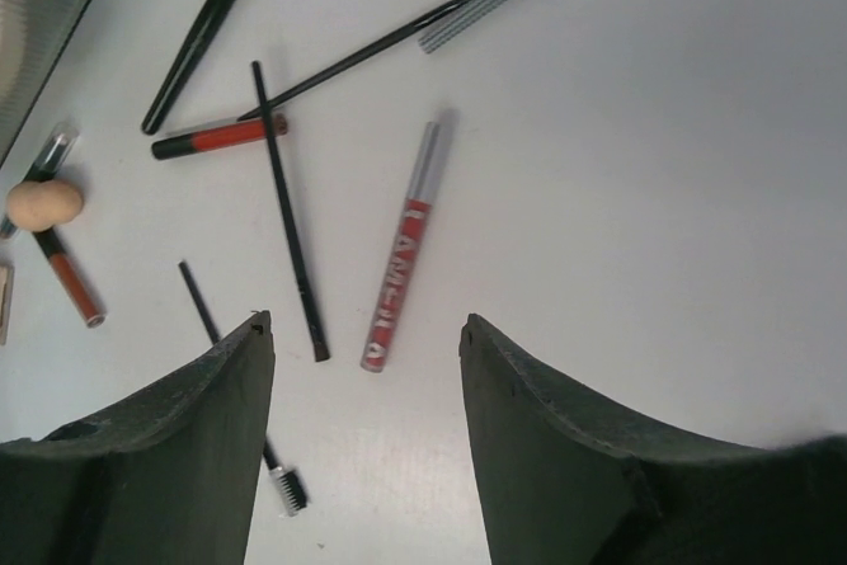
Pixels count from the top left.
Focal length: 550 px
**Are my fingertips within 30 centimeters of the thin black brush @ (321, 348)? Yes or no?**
Yes

